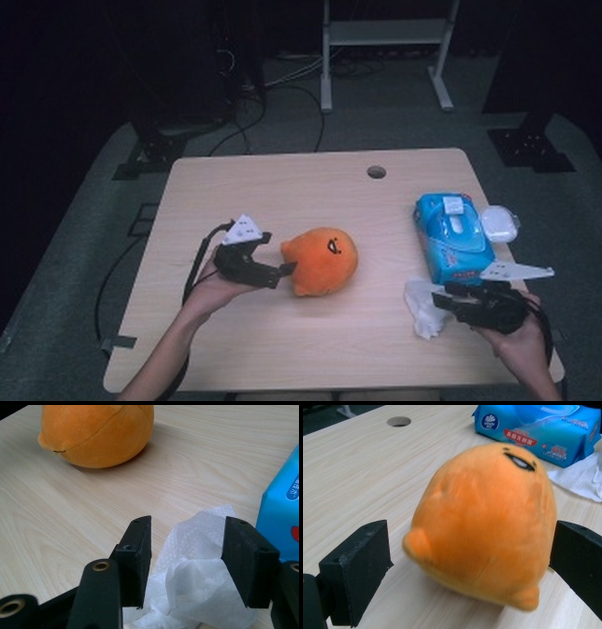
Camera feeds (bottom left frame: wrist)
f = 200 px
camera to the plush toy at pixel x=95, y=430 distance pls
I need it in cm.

That's 21.5 centimeters.

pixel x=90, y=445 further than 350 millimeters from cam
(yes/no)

no

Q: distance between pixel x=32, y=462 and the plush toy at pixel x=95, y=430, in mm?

About 188 millimeters apart.

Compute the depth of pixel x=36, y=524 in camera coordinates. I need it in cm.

About 25.0 centimeters from the camera.

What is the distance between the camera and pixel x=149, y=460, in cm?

I'd estimate 26.5 centimeters.

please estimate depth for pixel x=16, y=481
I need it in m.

It's roughly 0.321 meters from the lens.

